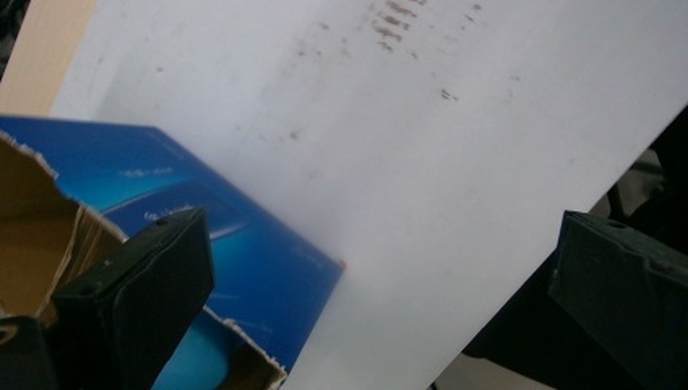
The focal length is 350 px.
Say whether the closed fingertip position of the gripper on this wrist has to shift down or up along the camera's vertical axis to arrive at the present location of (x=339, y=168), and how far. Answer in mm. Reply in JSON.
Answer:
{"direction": "up", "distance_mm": 32}

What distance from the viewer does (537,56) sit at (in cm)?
29.5

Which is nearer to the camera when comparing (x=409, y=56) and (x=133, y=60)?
(x=409, y=56)

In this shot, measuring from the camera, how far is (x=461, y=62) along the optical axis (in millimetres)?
306

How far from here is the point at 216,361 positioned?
214mm

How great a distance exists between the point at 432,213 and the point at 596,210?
0.709 meters

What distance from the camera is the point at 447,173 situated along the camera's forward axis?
0.322 meters

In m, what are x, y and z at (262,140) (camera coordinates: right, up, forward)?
(-0.080, 0.053, 0.347)

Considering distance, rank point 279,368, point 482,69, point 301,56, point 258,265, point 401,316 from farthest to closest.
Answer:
point 401,316, point 301,56, point 482,69, point 258,265, point 279,368

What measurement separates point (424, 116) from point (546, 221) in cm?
14.5

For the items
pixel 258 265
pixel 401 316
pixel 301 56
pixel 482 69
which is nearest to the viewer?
pixel 258 265

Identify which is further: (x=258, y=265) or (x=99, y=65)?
(x=99, y=65)

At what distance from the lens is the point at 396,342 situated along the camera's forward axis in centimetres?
35.7

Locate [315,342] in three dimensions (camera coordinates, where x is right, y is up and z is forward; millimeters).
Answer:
(-29, -156, 372)

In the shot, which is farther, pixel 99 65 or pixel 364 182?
pixel 99 65

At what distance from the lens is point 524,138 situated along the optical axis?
1.005 feet

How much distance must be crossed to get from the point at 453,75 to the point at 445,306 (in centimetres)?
21.6

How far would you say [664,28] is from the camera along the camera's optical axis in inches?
10.88

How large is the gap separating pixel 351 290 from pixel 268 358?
0.167 m

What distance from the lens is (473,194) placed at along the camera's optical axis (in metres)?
0.321

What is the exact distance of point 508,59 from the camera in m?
0.299

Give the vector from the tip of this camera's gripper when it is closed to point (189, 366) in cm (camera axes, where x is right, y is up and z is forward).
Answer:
(-10.0, -9.4, 9.1)

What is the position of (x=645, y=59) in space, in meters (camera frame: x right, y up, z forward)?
(0.244, 0.109, 0.282)

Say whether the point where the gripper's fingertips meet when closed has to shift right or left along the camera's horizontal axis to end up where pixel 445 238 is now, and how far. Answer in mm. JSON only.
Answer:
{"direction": "right", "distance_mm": 86}

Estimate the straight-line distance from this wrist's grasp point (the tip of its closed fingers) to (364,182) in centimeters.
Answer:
22.5

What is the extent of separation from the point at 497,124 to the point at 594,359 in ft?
1.124

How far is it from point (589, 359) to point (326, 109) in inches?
17.38
